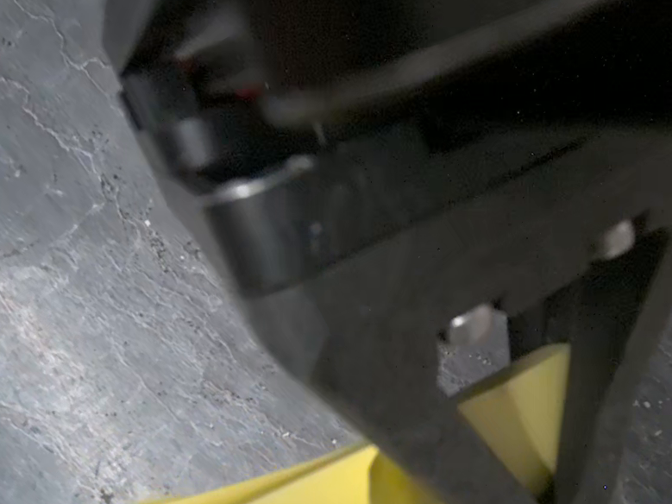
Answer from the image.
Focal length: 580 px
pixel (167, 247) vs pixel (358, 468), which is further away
Pixel (167, 247) is the more distant one.
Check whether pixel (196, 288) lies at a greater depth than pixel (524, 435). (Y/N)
Y
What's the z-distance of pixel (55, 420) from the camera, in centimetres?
The camera is 24.9 cm from pixel (55, 420).
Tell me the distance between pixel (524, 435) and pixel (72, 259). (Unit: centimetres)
Straight line: 21.6 cm.
